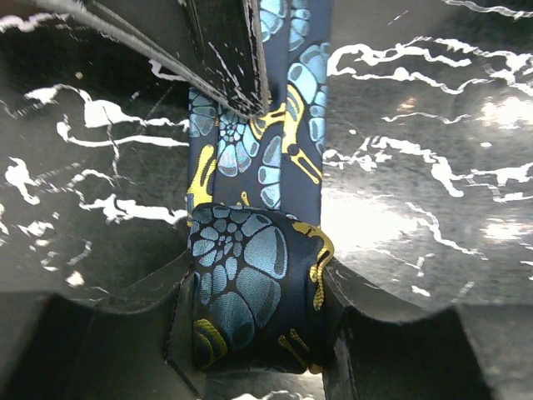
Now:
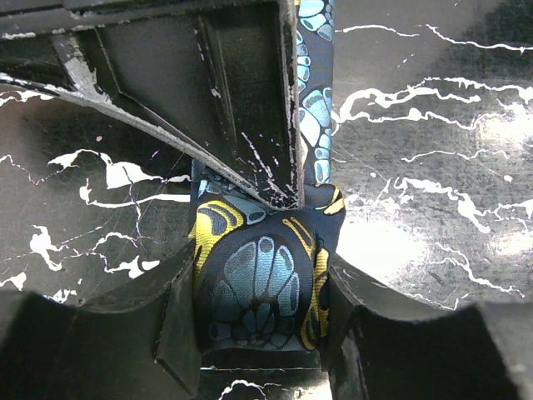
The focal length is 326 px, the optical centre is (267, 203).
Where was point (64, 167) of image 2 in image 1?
[42, 101]
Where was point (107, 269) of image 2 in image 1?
[82, 205]
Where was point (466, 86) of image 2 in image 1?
[455, 49]
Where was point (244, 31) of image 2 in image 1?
moved
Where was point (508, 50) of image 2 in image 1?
[502, 16]
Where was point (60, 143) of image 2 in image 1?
[38, 77]
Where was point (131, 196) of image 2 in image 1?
[109, 135]
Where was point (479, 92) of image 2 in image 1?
[468, 56]
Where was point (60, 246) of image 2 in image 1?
[36, 179]
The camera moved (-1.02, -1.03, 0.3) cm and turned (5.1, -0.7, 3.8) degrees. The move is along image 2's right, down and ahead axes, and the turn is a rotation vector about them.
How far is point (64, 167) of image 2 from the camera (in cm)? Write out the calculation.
Same point in image 1: (42, 101)
Lens distortion: small
With the camera's turn undone = (42, 101) rotated by (-5.1, 0.7, -3.8) degrees = (47, 147)
Disparity in y = 147 - 167 = -20 px
Pixels from centre = 147 - 203 = -56 px
Depth = (focal length · move down - pixels from centre · move ahead) / disparity = (326 · (-1.03) - (-56) · 0.3) / (-20) = (-335.78 - (-16.8)) / (-20) = -318.98 / (-20) = 15.9 cm
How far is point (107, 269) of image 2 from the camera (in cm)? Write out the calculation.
Same point in image 1: (82, 205)
Lens distortion: small
With the camera's turn undone = (82, 205) rotated by (-5.1, 0.7, -3.8) degrees = (88, 246)
Disparity in y = 246 - 269 = -23 px
Pixels from centre = 246 - 203 = 43 px
Depth = (focal length · move down - pixels from centre · move ahead) / disparity = (326 · (-1.03) - 43 · 0.3) / (-23) = (-335.78 - 12.9) / (-23) = -348.68 / (-23) = 15.2 cm
